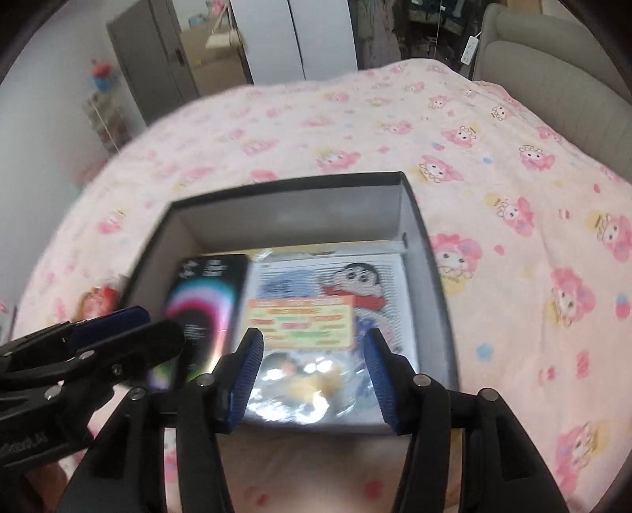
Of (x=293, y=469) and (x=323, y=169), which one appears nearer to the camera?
(x=293, y=469)

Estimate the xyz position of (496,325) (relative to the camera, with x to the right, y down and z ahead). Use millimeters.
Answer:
(196, 62, 199)

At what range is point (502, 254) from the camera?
24.4 cm

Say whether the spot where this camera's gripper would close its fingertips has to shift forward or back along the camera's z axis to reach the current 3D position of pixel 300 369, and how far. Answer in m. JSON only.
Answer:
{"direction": "forward", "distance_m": 0.068}

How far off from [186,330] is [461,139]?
0.59 m

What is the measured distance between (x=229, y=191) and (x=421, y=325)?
0.25 metres

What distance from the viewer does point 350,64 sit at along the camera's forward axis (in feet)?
4.01

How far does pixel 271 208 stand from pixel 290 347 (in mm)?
160

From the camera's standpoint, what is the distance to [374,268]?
0.796 ft

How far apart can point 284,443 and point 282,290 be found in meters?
0.15

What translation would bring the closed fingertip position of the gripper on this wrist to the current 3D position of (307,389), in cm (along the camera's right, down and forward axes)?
(-0.5, 6.6, 5.6)

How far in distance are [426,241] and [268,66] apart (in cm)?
183.9

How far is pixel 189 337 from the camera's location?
228mm

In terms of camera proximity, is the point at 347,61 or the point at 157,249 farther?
the point at 347,61

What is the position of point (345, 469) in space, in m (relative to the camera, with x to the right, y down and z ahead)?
(0.029, 0.173, 0.154)

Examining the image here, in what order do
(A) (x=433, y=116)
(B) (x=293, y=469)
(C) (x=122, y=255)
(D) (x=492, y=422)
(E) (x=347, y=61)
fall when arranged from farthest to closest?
(E) (x=347, y=61) → (A) (x=433, y=116) → (C) (x=122, y=255) → (B) (x=293, y=469) → (D) (x=492, y=422)

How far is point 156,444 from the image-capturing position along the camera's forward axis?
0.05m

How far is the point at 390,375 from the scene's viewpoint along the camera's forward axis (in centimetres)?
8.2

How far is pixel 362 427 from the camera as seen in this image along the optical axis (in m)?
0.16

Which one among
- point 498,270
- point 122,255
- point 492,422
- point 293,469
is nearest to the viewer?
point 492,422

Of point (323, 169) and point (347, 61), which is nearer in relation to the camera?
point (323, 169)

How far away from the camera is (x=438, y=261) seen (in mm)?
264

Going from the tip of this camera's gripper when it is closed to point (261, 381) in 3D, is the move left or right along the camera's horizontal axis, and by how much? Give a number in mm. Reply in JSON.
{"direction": "left", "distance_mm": 46}

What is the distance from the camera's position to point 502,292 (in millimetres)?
217

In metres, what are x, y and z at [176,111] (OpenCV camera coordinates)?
(-0.720, -0.831, 0.940)

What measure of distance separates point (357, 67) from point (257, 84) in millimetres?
739

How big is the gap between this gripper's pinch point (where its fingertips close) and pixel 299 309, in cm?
10.3
